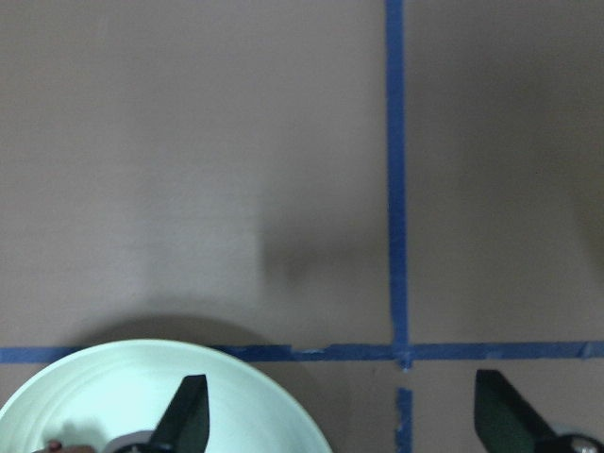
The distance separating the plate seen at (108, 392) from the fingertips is 155 mm.
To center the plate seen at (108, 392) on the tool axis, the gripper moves 124 mm left and 45 mm down.
